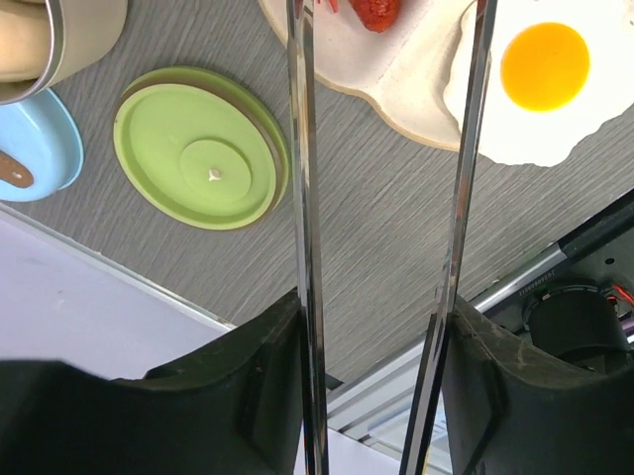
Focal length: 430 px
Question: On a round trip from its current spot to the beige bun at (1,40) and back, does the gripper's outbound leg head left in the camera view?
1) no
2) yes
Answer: 2)

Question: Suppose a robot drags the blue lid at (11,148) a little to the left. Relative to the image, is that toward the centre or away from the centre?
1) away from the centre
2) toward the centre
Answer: 1)

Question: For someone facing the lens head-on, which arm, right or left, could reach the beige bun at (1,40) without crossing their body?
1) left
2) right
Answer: 2)

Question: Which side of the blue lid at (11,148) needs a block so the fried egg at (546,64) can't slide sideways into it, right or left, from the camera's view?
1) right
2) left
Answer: 1)

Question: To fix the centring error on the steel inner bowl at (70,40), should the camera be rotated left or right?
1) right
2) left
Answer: 2)

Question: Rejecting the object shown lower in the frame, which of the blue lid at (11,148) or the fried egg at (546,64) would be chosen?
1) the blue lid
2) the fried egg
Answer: 2)

